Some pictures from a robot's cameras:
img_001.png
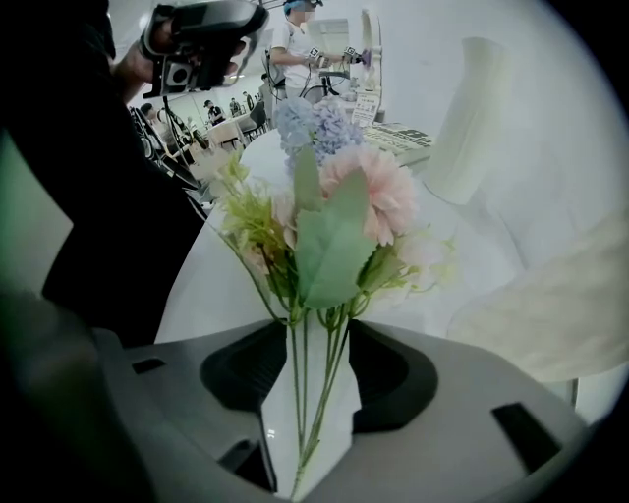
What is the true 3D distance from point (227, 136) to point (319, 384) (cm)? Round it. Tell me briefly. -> Around 362 cm.
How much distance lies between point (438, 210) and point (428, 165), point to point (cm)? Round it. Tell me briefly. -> 9 cm
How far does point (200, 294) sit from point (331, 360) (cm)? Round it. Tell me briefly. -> Just about 16 cm.
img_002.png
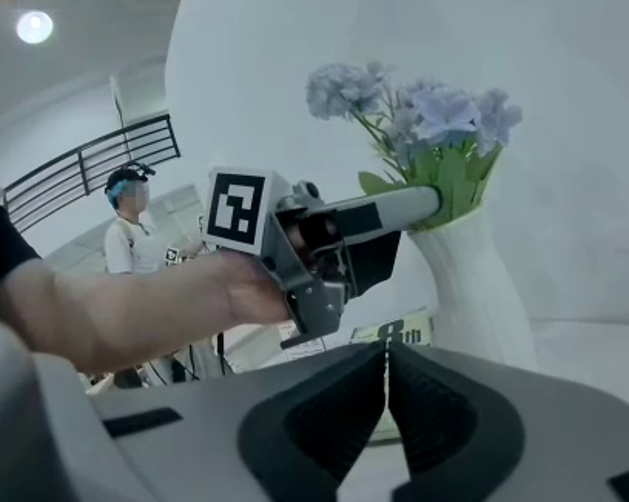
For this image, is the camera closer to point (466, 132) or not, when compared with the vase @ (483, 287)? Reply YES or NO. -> YES
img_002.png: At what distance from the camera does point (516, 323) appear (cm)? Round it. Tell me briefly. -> 16 cm from the camera.
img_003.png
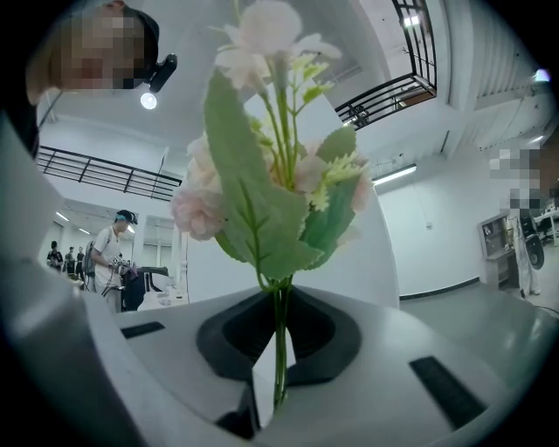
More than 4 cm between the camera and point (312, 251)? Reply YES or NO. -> YES
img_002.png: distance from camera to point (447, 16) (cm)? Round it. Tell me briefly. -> Estimated at 17 cm.
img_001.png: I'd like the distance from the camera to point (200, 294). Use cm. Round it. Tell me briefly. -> Roughly 15 cm from the viewpoint.
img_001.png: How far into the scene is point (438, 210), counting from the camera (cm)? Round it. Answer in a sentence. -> The camera is 19 cm from point (438, 210).
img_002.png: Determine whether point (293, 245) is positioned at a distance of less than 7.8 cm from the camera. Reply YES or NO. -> NO
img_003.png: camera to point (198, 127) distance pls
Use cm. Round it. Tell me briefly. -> Approximately 375 cm.
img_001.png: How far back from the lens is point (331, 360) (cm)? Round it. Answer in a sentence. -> The camera is 11 cm from point (331, 360).
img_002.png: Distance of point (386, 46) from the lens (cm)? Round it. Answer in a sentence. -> I'd say 26 cm.
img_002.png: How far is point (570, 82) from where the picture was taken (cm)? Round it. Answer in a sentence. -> It's roughly 10 cm from the lens.
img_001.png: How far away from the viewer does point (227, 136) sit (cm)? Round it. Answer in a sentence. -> It's about 226 cm away.
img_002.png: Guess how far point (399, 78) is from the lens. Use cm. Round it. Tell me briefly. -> Depth: 27 cm.
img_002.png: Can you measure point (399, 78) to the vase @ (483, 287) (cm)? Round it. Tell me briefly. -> Close to 31 cm.
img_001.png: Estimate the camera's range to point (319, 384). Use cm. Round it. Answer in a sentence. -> It's 10 cm away.
